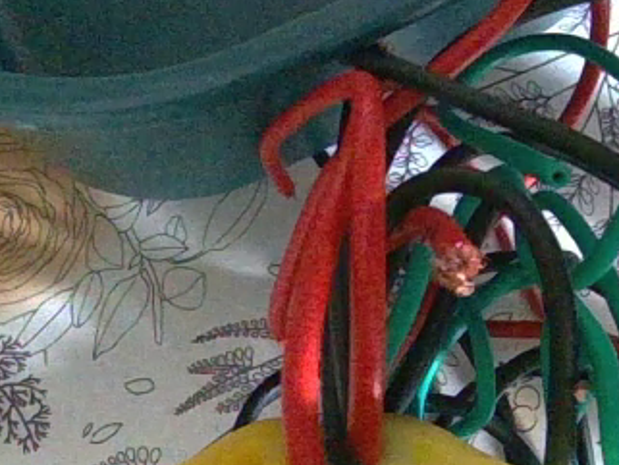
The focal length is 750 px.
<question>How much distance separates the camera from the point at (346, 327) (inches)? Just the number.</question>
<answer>3.0</answer>
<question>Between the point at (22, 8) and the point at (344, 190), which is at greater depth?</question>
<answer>point at (22, 8)</answer>
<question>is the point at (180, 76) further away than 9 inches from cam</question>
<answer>nope</answer>
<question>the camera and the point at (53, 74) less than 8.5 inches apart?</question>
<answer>yep</answer>
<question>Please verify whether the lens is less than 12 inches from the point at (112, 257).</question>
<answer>yep</answer>
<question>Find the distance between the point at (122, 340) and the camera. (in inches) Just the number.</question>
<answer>5.9</answer>
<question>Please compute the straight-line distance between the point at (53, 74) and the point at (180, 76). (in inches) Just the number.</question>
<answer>3.3</answer>
